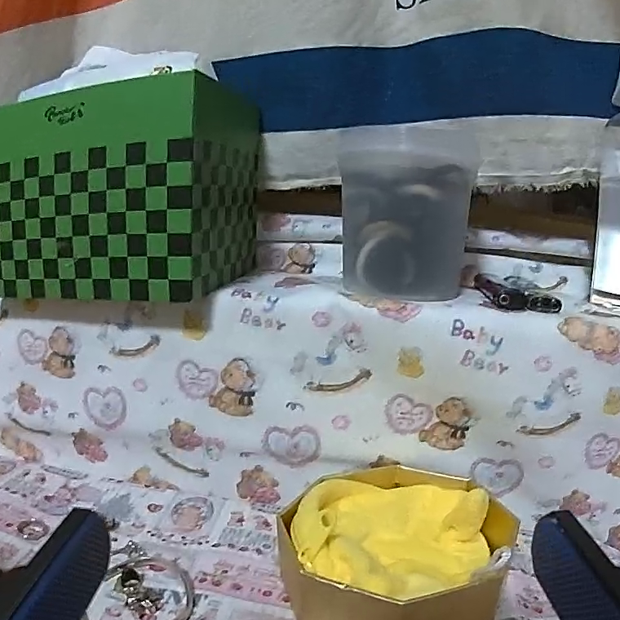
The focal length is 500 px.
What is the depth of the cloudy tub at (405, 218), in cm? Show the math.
True size ≈ 7.8 cm
Edges: (341, 213), (468, 213)
Apparent size = 468 - 341 = 127 px
Distance = focal length × true size / apparent size = 500 × 7.8 / 127 = 30.7 cm
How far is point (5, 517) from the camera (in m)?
0.271
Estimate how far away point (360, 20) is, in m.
0.311
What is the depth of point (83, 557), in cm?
8.4
